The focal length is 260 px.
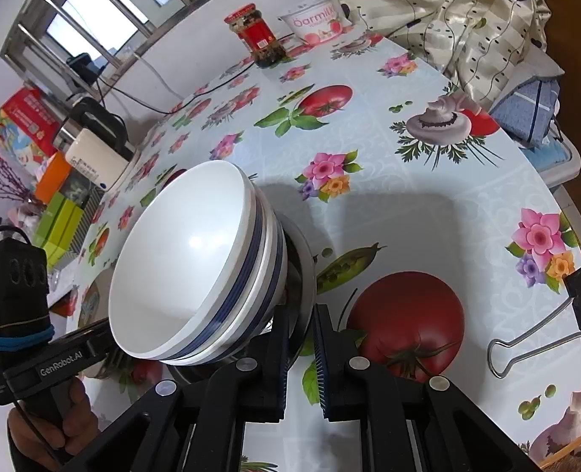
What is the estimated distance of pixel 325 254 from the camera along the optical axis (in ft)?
0.582

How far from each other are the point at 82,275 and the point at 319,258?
0.552 metres

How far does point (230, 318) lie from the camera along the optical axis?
98 millimetres

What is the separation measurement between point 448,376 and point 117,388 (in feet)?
1.110

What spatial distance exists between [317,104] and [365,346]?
25.7 cm

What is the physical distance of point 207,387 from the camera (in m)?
0.064

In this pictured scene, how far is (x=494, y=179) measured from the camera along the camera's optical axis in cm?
13.6

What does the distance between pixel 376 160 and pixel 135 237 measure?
0.188 meters

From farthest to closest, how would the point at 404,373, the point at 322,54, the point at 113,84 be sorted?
the point at 113,84
the point at 322,54
the point at 404,373

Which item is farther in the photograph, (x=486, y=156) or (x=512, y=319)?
(x=486, y=156)

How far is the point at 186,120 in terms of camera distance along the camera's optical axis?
1.639 ft

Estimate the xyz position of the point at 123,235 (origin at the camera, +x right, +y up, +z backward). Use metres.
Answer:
(-0.287, 0.004, -0.381)

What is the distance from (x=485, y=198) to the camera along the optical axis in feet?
0.445

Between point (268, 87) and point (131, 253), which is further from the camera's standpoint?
point (268, 87)

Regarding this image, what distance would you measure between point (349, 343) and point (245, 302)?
0.144 ft

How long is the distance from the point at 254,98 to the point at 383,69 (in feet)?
0.675

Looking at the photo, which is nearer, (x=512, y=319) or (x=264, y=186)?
(x=512, y=319)

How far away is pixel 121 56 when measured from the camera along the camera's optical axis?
0.509 metres

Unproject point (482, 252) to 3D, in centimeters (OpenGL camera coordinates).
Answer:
(11.4, -0.9, -12.3)

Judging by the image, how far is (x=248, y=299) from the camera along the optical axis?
102 millimetres

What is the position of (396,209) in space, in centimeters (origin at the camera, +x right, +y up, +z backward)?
(7.2, 1.9, -16.6)

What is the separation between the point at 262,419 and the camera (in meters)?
0.063

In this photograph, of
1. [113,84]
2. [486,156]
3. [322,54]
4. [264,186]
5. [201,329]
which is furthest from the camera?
[113,84]
